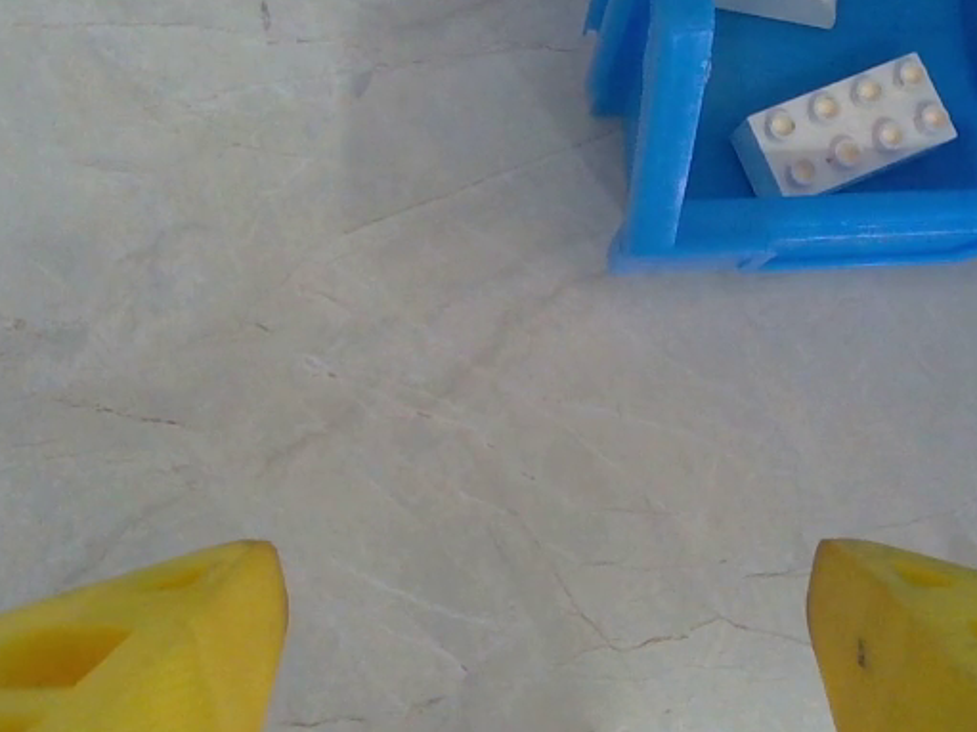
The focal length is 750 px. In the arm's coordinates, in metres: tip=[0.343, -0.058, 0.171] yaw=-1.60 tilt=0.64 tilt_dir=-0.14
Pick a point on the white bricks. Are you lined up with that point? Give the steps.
White bricks: at (842, 125)
Spot straight below the gripper: (505, 495)
Offset right in the picture ≈ 0.108 m
Offset up in the picture ≈ 0.116 m
Picture right, in the arm's axes = (cos(yaw), sin(yaw)) = (cos(-1.60), sin(-1.60)) = (-0.029, -1.000)
Picture up, in the arm's axes = (-sin(yaw), cos(yaw)) = (1.000, -0.029)
Move = offset right * picture right + offset up * picture up = 0.108 * (-0.029, -1.000) + 0.116 * (1.000, -0.029) = (0.113, -0.111) m
New position = tip + move = (0.343, -0.058) + (0.113, -0.111) = (0.456, -0.169) m
Length of the move = sqrt(0.113^2 + (-0.111)^2) = 0.158 m
Lined up (within 0.02 m)? 0.158 >= 0.02, so no
